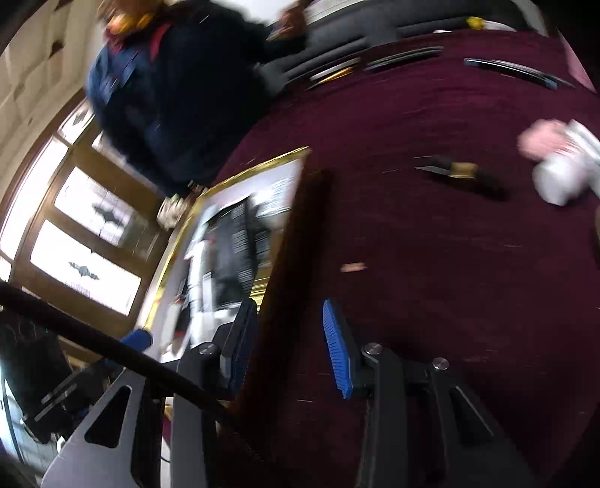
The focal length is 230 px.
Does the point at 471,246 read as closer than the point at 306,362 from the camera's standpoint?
Yes

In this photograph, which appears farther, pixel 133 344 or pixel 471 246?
pixel 133 344

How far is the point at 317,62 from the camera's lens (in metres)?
1.013

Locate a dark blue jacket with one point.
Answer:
[169, 94]

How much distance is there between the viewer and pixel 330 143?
26.9 centimetres

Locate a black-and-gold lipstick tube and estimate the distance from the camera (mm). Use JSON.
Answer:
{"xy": [465, 173], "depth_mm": 130}

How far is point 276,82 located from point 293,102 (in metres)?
1.100

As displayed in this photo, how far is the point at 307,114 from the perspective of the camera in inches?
14.04

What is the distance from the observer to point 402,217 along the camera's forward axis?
164mm

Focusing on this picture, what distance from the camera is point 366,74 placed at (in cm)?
31.3

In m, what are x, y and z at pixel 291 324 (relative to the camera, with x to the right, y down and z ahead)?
(0.002, 0.062, 0.179)

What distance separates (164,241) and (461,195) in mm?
3157

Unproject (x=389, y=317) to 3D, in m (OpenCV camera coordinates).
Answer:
(0.065, 0.046, 0.135)

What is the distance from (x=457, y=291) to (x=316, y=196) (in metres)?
0.166

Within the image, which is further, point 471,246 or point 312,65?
point 312,65

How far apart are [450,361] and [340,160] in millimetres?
220

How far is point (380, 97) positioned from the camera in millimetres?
257

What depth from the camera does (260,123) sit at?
1.589 ft

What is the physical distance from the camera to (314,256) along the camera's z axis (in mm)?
200
